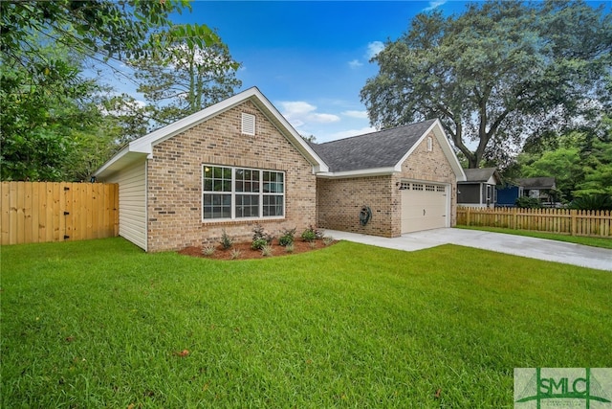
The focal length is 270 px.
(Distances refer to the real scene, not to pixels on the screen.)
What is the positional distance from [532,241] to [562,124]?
21.6m

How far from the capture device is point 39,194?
28.3ft

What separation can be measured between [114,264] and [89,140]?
1233cm

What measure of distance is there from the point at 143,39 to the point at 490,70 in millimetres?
26476

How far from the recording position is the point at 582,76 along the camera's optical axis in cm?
2012

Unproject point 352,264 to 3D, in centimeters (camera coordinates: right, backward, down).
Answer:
(107, -624, 139)

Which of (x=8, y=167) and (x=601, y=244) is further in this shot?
(x=601, y=244)

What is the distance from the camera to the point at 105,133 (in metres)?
16.7

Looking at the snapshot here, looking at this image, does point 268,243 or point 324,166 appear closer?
point 268,243

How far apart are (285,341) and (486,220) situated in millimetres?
15155

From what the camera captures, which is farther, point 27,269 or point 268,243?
point 268,243

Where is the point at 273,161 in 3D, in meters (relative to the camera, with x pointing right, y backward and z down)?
(-1.12, -9.40, -1.50)

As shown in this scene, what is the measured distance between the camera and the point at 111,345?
9.24ft

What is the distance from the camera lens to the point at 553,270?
603cm

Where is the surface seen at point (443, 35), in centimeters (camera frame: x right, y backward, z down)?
(1337, -2628, -1639)

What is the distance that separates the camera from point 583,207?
12523 mm

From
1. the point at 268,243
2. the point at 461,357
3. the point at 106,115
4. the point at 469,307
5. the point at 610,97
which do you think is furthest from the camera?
the point at 610,97

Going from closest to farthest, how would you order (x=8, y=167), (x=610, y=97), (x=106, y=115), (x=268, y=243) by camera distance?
(x=8, y=167) < (x=268, y=243) < (x=106, y=115) < (x=610, y=97)

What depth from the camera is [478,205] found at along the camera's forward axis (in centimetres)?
2177

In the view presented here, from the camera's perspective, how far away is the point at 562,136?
25.2 meters

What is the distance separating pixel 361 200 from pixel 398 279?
6632mm

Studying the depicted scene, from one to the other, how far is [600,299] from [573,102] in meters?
25.9

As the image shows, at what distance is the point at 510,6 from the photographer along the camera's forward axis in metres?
23.2
